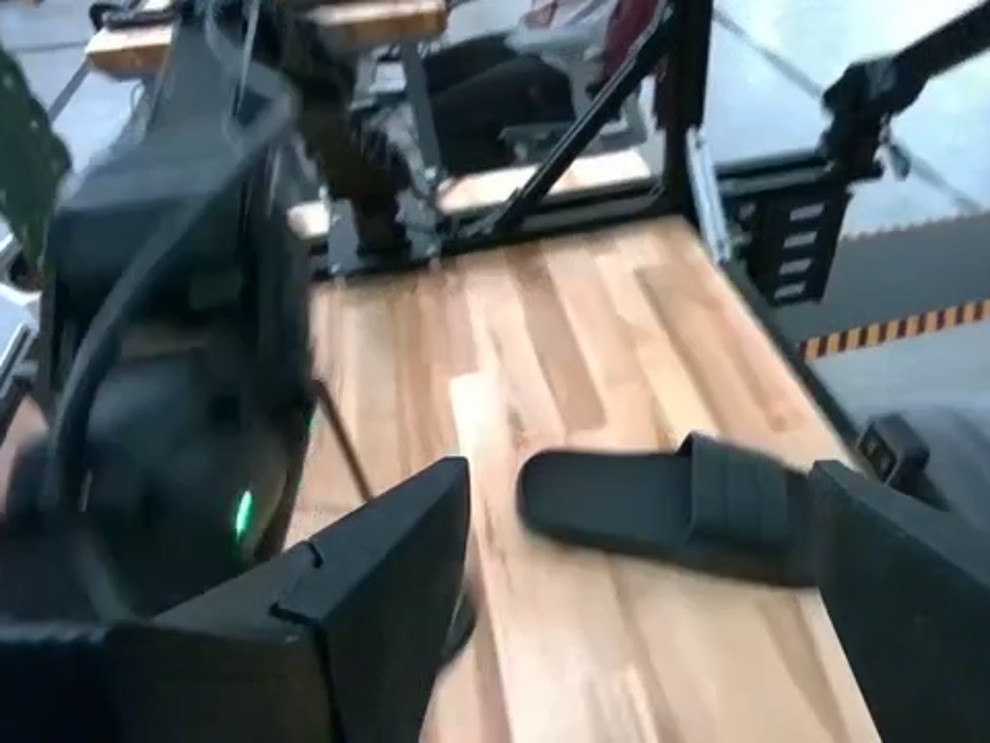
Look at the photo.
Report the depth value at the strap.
About 48.2 cm

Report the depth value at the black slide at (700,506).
About 46.9 cm

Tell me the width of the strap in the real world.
About 6.9 cm

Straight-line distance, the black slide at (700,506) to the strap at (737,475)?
About 3.7 cm

